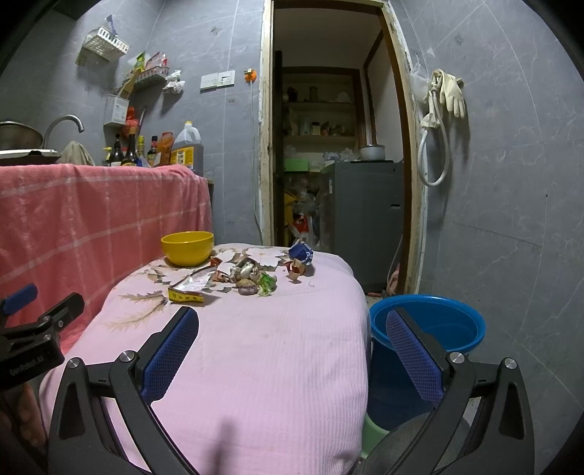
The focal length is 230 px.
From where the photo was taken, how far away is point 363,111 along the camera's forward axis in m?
1.87

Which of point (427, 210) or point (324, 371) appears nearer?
point (324, 371)

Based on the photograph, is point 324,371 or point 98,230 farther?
point 98,230

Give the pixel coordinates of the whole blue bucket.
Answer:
(427, 329)

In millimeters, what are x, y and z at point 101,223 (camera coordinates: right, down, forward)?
(-361, -38, 319)

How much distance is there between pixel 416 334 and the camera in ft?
0.26

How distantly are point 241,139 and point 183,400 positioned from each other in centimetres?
95.4

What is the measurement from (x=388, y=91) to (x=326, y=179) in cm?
93.0

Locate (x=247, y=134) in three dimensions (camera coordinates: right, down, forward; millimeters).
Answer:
(-182, -472, 883)

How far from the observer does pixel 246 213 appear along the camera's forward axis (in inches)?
37.47

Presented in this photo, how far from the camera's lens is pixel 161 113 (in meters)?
0.86

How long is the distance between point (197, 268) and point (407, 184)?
3.316ft

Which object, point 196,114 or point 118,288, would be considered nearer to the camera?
point 118,288

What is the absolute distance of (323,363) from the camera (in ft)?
0.70

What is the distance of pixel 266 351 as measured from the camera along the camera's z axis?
0.725 feet

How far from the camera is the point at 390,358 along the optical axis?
0.34m

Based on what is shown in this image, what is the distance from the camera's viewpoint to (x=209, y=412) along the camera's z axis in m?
0.14

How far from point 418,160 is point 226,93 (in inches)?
35.01
